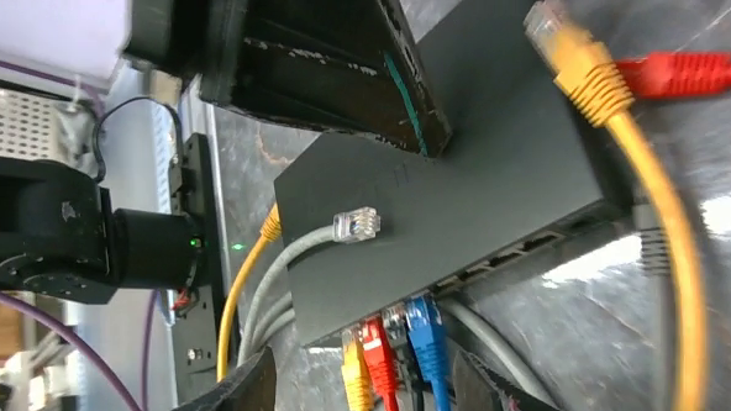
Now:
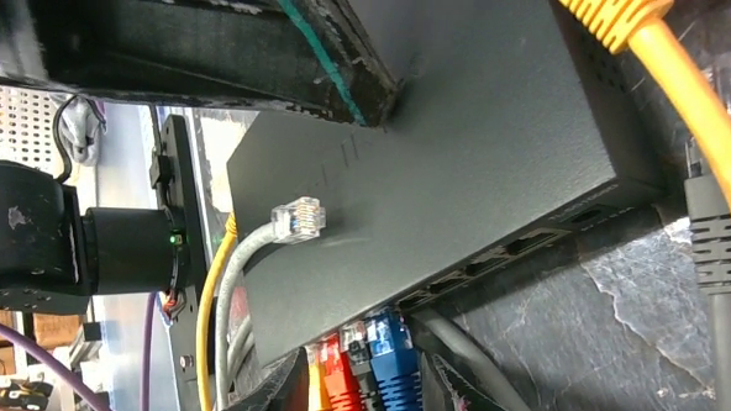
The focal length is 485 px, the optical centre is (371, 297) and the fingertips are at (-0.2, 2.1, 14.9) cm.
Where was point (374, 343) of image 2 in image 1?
[413, 319]
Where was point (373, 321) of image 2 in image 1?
[412, 303]
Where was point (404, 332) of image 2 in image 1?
[436, 312]
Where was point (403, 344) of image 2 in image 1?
[435, 321]
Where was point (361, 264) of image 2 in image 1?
[406, 259]
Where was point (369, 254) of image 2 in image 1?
[414, 251]
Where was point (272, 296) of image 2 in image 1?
[318, 287]
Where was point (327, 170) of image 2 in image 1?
[380, 189]
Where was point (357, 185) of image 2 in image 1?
[406, 200]
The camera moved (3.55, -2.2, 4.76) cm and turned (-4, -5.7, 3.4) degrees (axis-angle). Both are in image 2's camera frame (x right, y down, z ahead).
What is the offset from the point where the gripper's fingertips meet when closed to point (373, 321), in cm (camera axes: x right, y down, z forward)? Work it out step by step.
Match in image 1: (412, 303)
Lens distortion: small
With the camera's turn undone = (412, 303) rotated by (4, 5.7, -3.4) degrees = (461, 265)
Disparity in x = 461 - 373 = 88 px
Pixels from centre = 461 - 371 = 90 px
Depth = (focal length × move right - pixels from centre × move ahead) / disparity = (485 × 3.55 - 90 × 4.76) / 88 = (1721.75 - 428.4) / 88 = 1293.35 / 88 = 14.7 cm
Right of the camera = (x - centre x) × depth / focal length = (373 - 371) × 14.7 / 485 = 0.1 cm
Down from the camera = (y - centre y) × depth / focal length = (321 - 297) × 14.7 / 485 = 0.7 cm
Offset = (right, down, depth) - fingertips = (0.1, 0.7, 14.7) - (-0.2, 2.1, 14.9) = (0.3, -1.4, -0.2) cm
Between the fingers? maybe
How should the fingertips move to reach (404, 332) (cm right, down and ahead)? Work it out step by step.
Match in image 1: (436, 312)
Lens distortion: small
With the camera's turn undone = (436, 312) rotated by (4, 5.7, -3.4) degrees = (486, 273)
Disparity in x = 486 - 404 = 82 px
Pixels from centre = 486 - 371 = 115 px
Depth = (focal length × move right - pixels from centre × move ahead) / disparity = (485 × 3.55 - 115 × 4.76) / 82 = (1721.75 - 547.4) / 82 = 1174.35 / 82 = 14.3 cm
Right of the camera = (x - centre x) × depth / focal length = (404 - 371) × 14.3 / 485 = 1.0 cm
Down from the camera = (y - centre y) × depth / focal length = (332 - 297) × 14.3 / 485 = 1.0 cm
Offset = (right, down, depth) - fingertips = (1.0, 1.0, 14.3) - (-0.2, 2.1, 14.9) = (1.2, -1.1, -0.6) cm
Between the fingers? maybe
